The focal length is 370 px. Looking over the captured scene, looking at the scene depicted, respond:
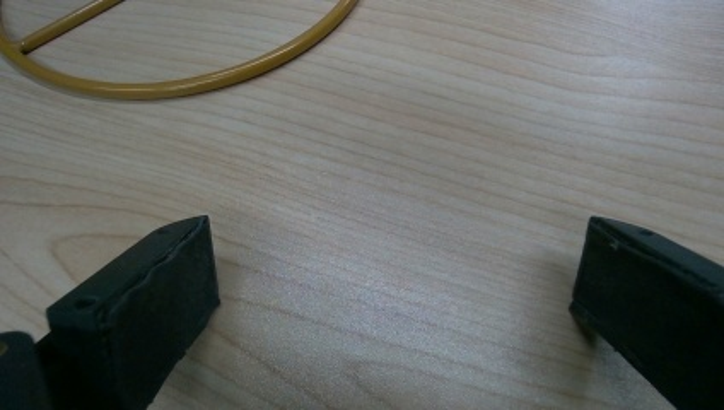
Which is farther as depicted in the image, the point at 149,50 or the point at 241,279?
the point at 149,50

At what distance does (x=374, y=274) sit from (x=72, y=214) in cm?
11.0

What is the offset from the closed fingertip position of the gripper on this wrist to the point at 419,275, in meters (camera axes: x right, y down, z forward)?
(0.009, 0.016, 0.004)

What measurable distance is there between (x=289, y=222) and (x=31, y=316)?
0.282 ft

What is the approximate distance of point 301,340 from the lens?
0.108 m

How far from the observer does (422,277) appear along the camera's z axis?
0.116m

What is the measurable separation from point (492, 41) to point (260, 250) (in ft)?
0.411

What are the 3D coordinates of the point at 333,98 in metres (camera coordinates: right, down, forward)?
(-0.011, -0.042, 0.146)

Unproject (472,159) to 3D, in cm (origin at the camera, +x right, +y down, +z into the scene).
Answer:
(4.0, -1.6, 13.3)

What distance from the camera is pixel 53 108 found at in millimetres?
151

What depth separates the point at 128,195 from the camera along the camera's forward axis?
5.25 inches

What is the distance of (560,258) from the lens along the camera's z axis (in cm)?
11.8

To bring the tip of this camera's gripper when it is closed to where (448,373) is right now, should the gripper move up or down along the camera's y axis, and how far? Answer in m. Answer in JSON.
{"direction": "down", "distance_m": 0.041}

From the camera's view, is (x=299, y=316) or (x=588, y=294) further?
(x=299, y=316)

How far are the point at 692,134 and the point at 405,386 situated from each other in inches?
5.74

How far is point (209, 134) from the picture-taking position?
14.2 centimetres

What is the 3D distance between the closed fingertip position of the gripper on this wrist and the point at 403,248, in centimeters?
1.2

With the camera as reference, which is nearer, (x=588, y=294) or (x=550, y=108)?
(x=588, y=294)

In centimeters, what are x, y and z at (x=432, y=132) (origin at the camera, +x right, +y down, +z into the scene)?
(2.6, -2.7, 13.8)

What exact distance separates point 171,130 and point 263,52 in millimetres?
51

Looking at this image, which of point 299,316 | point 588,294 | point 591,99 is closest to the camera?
point 588,294

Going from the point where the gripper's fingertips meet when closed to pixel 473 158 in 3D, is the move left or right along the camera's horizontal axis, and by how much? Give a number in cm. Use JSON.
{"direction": "right", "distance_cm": 3.1}

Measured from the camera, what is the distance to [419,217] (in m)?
0.124

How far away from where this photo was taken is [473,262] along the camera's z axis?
11.8cm

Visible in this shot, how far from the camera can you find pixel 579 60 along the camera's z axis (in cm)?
15.2

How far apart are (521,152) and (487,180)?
0.69 inches

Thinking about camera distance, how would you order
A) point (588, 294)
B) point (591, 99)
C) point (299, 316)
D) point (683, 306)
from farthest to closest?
point (591, 99) → point (299, 316) → point (588, 294) → point (683, 306)
